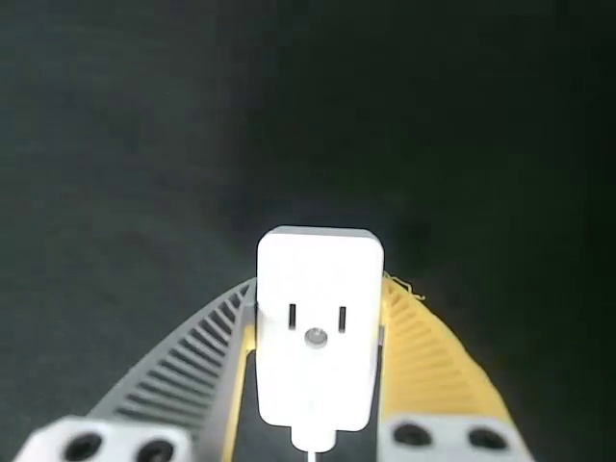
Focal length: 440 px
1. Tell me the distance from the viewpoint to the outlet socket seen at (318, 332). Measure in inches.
Around 4.3 inches.
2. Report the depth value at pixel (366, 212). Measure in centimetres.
Its depth is about 12.1 centimetres.
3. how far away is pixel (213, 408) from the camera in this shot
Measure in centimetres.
It's 8.4 centimetres away.
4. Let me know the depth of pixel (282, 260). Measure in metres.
It's about 0.103 metres away.
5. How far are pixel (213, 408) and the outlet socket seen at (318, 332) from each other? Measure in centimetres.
Roughly 3.3 centimetres.
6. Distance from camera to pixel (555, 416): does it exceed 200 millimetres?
No
